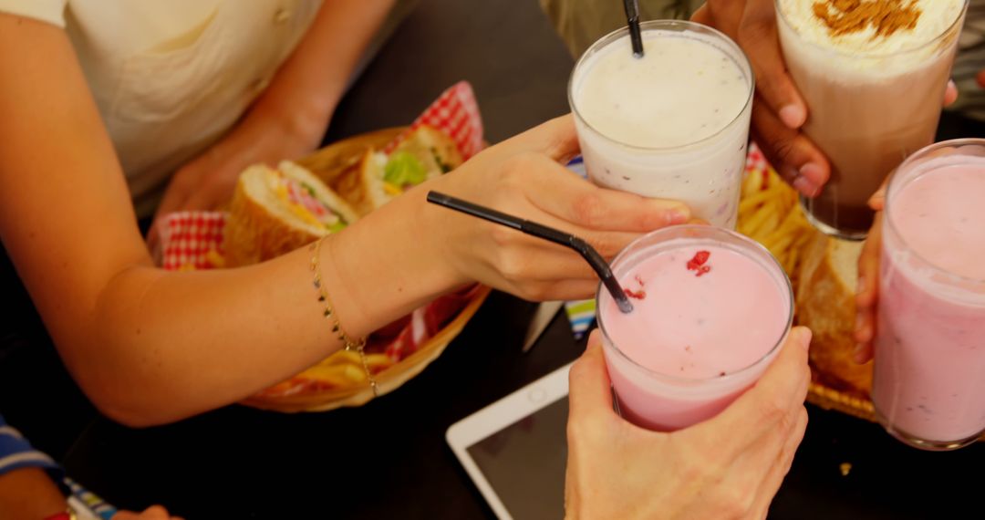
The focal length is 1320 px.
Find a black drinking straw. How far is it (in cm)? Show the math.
Position in the image: (542, 234)
Edge pixels: (430, 191), (630, 304)
Apparent size = √((630 - 430)² + (304 - 191)²) = 230 px
Real size ≈ 10.3 cm
Depth = focal length × real size / apparent size = 1320 × 10.3 / 230 = 59.1 cm
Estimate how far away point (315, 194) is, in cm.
89.5
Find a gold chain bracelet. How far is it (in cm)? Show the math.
Position in the image: (334, 317)
Edge pixels: (308, 247), (376, 395)
Apparent size = √((376 - 308)² + (395 - 247)²) = 163 px
Real size ≈ 9.0 cm
Depth = focal length × real size / apparent size = 1320 × 9.0 / 163 = 72.9 cm
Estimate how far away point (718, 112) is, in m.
0.62
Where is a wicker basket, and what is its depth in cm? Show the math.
Position in the image: (409, 366)
Edge pixels: (366, 135), (366, 400)
Apparent size = 400 - 135 = 265 px
Real size ≈ 15.6 cm
Depth = focal length × real size / apparent size = 1320 × 15.6 / 265 = 77.7 cm
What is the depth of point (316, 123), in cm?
96.5
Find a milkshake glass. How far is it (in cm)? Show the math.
Position in the image: (692, 324)
Edge pixels: (631, 421), (743, 237)
Apparent size = √((743 - 631)² + (421 - 237)²) = 215 px
Real size ≈ 9.6 cm
Depth = focal length × real size / apparent size = 1320 × 9.6 / 215 = 58.9 cm
